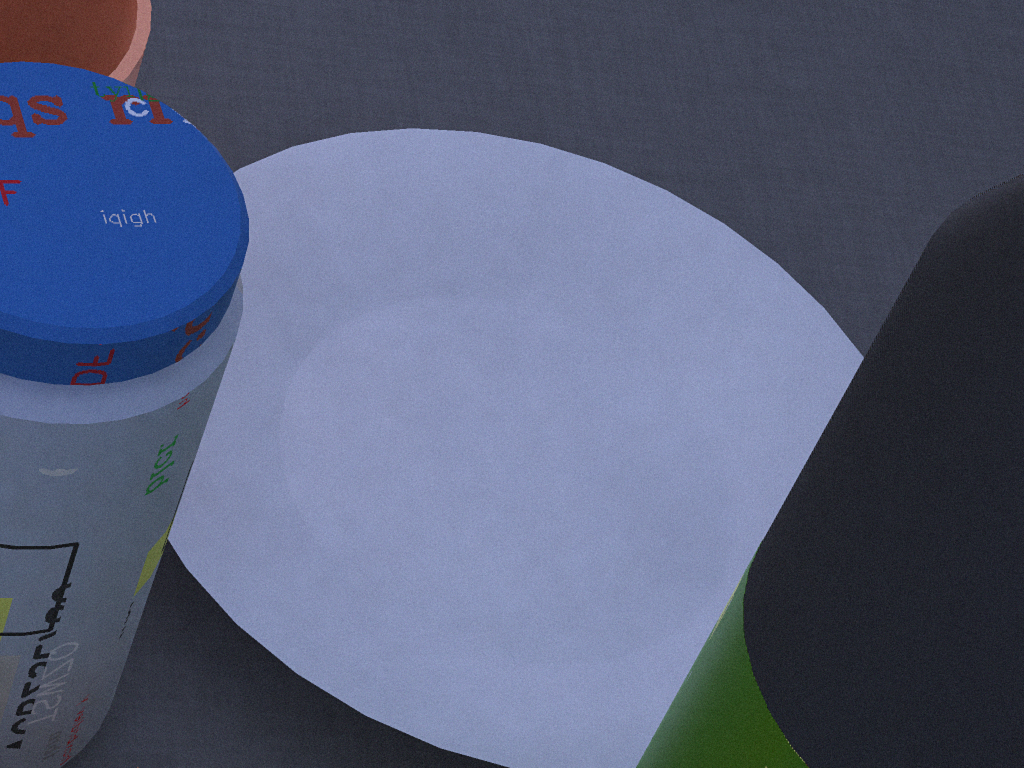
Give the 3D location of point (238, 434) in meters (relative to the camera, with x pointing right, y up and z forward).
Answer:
(-0.063, -0.012, 0.728)

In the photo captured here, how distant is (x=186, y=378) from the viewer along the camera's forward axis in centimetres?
57.3

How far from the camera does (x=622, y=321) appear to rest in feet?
2.605

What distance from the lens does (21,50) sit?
0.717m

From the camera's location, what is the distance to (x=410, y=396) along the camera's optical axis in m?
0.759

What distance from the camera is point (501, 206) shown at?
0.798 metres

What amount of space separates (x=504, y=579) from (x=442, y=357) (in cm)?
6.8

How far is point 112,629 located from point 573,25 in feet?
1.011

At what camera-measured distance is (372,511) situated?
731 mm

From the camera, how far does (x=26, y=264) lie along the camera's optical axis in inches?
21.86

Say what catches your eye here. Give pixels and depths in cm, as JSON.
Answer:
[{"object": "plate", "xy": [498, 437], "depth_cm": 75.8}]

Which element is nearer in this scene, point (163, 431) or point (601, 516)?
point (163, 431)

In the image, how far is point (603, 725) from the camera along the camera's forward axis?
69.6cm

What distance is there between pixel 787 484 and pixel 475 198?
0.356 ft

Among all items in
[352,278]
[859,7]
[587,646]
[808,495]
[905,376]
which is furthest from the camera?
[859,7]

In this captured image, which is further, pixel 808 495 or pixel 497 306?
pixel 497 306

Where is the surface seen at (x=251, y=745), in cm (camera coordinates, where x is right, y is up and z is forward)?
(-5.6, -7.8, 68.1)

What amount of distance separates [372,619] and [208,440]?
5.7cm
